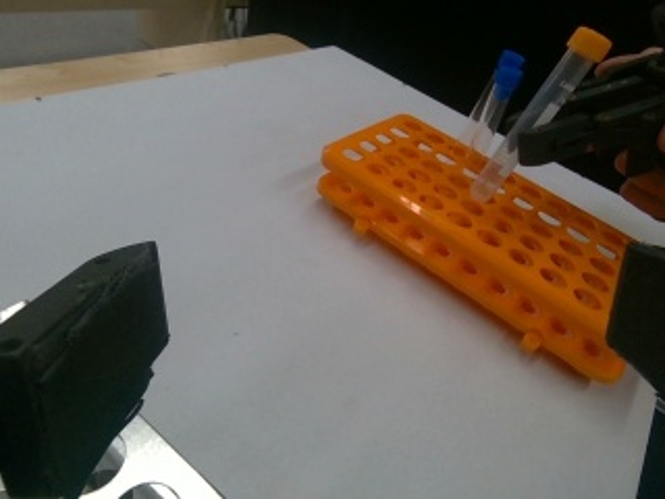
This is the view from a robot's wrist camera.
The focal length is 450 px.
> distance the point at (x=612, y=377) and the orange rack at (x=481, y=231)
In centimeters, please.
11.5
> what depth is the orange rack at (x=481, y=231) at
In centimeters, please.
29.5
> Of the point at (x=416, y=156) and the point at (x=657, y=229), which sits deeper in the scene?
point at (x=657, y=229)
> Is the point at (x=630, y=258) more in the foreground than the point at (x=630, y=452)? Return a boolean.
True
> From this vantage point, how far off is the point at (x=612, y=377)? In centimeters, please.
26.4
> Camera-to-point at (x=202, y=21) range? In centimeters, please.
176.3
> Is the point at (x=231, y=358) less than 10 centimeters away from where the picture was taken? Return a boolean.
False
